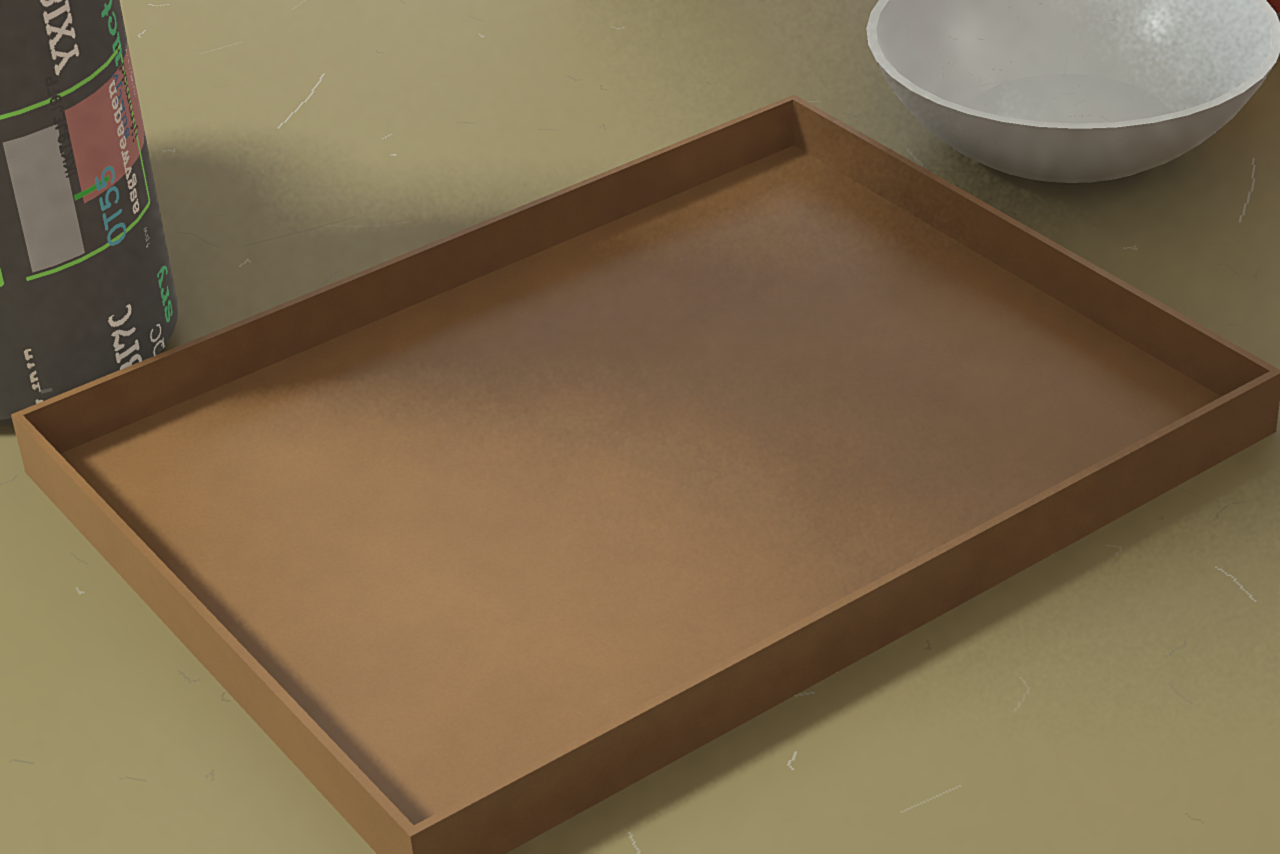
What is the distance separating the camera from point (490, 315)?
719 mm

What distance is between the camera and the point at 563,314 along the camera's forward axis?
0.718 metres

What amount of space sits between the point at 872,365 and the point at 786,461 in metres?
0.049

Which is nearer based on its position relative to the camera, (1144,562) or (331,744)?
(331,744)

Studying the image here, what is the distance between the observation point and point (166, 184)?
2.615ft

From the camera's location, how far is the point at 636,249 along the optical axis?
0.744m

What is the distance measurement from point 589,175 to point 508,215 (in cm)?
6.2

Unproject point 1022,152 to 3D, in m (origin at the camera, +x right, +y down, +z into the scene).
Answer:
(0.112, -0.080, 0.735)

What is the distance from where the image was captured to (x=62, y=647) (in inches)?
24.18

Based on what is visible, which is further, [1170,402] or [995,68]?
[995,68]

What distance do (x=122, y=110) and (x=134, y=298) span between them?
0.053 m

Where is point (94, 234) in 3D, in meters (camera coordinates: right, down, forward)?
(-0.145, -0.051, 0.669)

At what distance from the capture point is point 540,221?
74.0 centimetres

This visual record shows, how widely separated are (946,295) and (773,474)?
0.097 metres

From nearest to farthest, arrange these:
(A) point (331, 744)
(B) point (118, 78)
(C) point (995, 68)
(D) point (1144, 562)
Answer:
1. (A) point (331, 744)
2. (D) point (1144, 562)
3. (B) point (118, 78)
4. (C) point (995, 68)

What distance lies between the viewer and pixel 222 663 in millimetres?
592

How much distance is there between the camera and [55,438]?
2.205 feet
